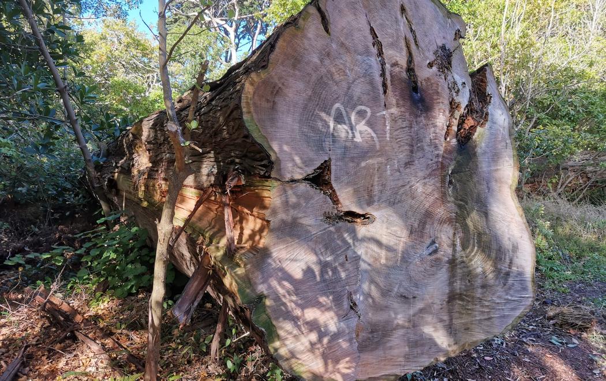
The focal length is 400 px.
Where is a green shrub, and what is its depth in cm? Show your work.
Location: (100, 260)
Endpoints: (4, 262), (171, 267)
Size in pixels = sqrt((171 - 4)**2 + (267 - 262)**2) = 167 px
Real size ~ 94.2 cm
Depth = focal length * real size / size in pixels = 400 * 94.2 / 167 = 225.6 cm
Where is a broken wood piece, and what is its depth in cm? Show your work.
Location: (79, 322)
Endpoints: (26, 288), (143, 367)
Size in pixels = sqrt((143 - 26)**2 + (367 - 288)**2) = 141 px
Real size ~ 69.0 cm
Depth = focal length * real size / size in pixels = 400 * 69.0 / 141 = 195.7 cm
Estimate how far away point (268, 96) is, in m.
1.341
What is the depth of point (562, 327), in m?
2.357
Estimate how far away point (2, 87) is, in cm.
252.5
